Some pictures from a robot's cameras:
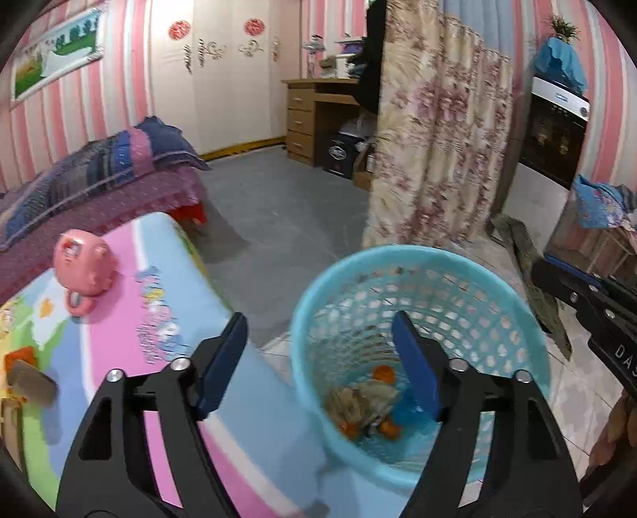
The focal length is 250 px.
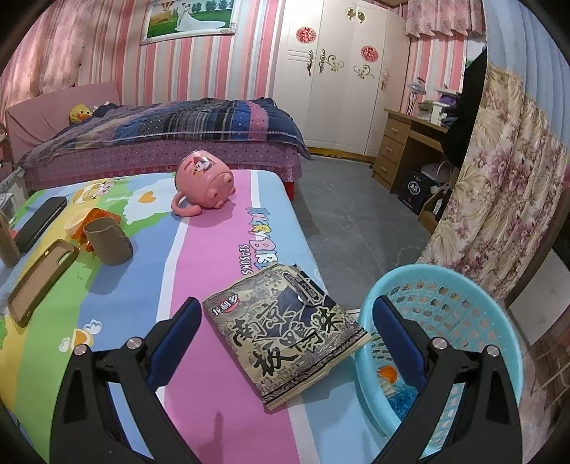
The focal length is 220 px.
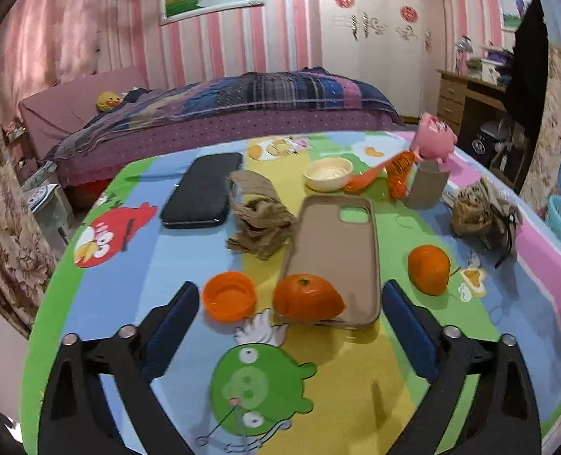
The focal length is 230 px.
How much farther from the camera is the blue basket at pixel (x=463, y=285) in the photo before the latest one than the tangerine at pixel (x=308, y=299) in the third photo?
9.6 centimeters.
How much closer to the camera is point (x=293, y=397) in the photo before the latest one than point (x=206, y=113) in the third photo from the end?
173.2 centimeters.
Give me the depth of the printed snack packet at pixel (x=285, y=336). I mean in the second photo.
15.1 centimeters.
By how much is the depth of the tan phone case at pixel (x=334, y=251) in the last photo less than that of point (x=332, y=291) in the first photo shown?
4.2 centimeters.
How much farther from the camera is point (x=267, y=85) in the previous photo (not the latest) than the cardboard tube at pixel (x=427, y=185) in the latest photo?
216.2 centimeters.
